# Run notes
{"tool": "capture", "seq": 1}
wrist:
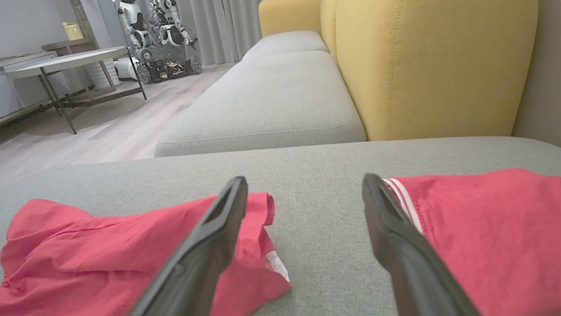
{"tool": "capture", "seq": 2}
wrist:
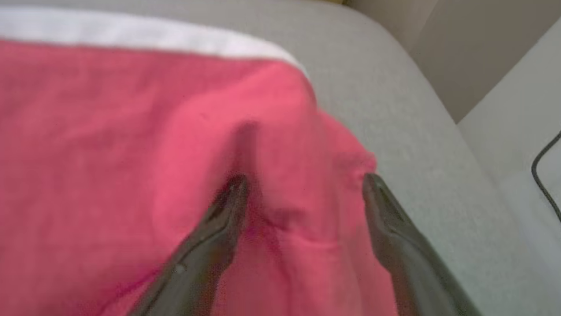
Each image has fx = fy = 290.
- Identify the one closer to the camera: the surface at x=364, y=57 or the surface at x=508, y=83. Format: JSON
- {"answer": "surface at x=364, y=57"}
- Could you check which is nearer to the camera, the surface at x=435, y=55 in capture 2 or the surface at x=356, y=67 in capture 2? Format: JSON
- {"answer": "surface at x=356, y=67 in capture 2"}
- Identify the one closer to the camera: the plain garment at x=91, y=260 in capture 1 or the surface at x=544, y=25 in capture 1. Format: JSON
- {"answer": "plain garment at x=91, y=260 in capture 1"}
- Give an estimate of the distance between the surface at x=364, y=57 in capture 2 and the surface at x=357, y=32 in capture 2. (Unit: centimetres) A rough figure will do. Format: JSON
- {"answer_cm": 5}
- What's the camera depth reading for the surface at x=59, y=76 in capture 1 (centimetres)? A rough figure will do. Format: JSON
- {"answer_cm": 267}
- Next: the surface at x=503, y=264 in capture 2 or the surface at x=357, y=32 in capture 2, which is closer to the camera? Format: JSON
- {"answer": "surface at x=503, y=264 in capture 2"}
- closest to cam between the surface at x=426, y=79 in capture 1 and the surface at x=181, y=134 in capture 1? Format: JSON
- {"answer": "surface at x=426, y=79 in capture 1"}
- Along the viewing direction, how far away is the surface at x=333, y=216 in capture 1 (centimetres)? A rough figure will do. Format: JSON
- {"answer_cm": 33}
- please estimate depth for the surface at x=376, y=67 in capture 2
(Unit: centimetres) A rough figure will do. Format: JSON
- {"answer_cm": 29}
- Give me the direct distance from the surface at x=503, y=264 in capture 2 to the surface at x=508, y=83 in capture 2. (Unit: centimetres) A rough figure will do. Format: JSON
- {"answer_cm": 45}
